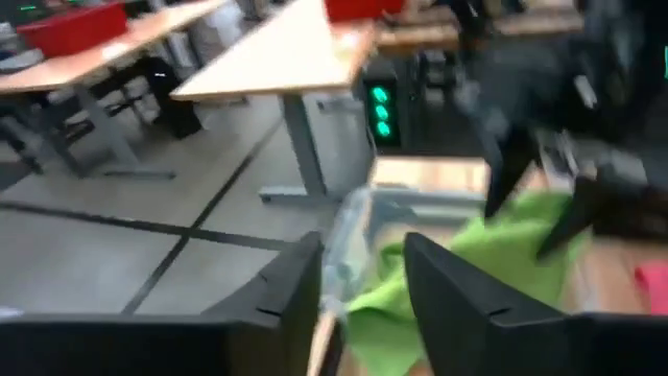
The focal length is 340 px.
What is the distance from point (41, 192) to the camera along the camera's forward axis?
2.668 m

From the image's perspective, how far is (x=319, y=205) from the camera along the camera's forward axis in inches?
79.03

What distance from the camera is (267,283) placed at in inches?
2.75

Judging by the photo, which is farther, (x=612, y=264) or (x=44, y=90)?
(x=44, y=90)

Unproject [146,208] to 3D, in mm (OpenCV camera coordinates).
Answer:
(-1281, 119, 2270)

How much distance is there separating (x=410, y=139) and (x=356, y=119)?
22.85 inches

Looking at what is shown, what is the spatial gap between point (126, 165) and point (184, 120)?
0.618 m

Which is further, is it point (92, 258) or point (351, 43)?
point (92, 258)

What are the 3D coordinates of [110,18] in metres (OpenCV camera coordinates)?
(-1.642, -1.252, 2.426)

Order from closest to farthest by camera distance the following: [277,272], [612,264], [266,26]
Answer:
[277,272], [612,264], [266,26]

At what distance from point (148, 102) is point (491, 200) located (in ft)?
12.530

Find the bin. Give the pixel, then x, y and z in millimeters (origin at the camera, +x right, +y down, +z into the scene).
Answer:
(350, 224), at (18, 42, 427)

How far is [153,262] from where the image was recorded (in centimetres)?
186.9

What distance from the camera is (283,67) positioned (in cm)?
140.5

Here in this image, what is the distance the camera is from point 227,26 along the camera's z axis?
4.088 meters

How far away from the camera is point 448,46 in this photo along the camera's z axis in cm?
136.1

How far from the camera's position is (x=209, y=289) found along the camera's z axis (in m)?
1.667

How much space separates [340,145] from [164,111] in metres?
1.618
